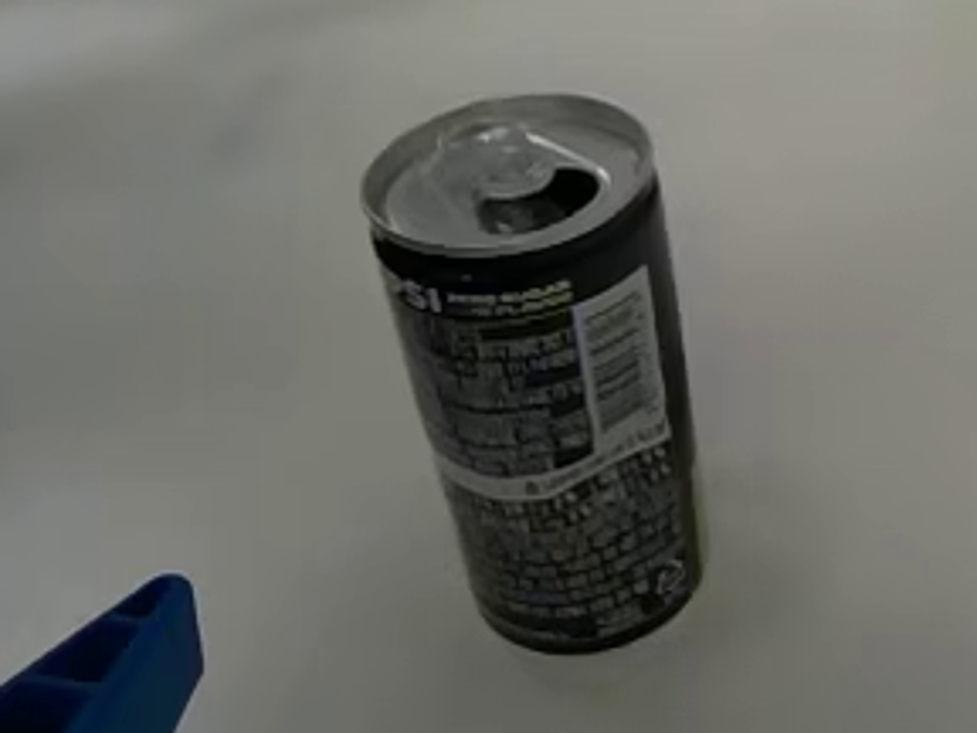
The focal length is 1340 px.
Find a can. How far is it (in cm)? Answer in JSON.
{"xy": [530, 293], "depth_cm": 22.0}
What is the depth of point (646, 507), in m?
0.258
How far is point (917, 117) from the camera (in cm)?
44.3
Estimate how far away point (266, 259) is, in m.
0.410
